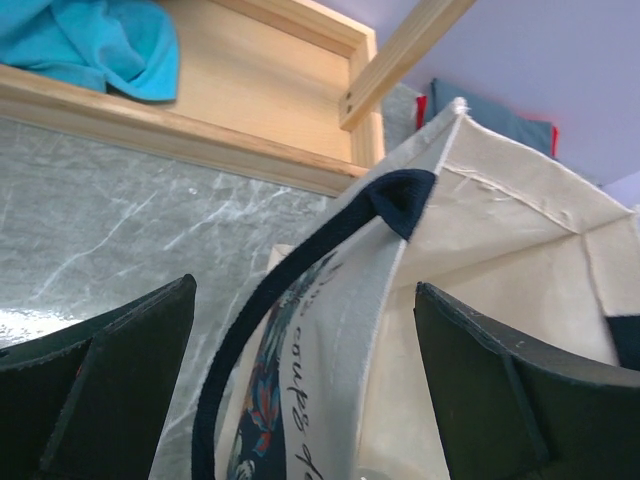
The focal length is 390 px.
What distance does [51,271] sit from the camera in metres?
0.309

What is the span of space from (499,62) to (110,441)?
0.639m

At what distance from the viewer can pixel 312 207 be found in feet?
1.470

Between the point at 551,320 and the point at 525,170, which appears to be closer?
the point at 525,170

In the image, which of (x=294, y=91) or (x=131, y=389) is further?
(x=294, y=91)

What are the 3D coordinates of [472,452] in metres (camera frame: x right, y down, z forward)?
(0.036, 0.050, 0.092)

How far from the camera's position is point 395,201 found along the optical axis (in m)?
0.161

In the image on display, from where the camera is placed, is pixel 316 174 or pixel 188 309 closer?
pixel 188 309

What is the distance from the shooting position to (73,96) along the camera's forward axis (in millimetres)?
309

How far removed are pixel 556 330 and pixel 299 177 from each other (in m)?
0.277

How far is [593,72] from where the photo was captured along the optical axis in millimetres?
567

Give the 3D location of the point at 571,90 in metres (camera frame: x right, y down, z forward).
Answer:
(0.391, -0.235, 0.599)

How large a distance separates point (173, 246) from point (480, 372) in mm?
323

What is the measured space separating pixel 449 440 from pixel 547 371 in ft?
0.183

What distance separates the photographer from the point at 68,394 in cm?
7.7

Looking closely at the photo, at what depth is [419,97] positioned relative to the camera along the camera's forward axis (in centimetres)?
59.3

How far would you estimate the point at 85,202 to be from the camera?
0.337 m

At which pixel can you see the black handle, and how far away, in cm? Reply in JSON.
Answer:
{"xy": [395, 200], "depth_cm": 16.1}
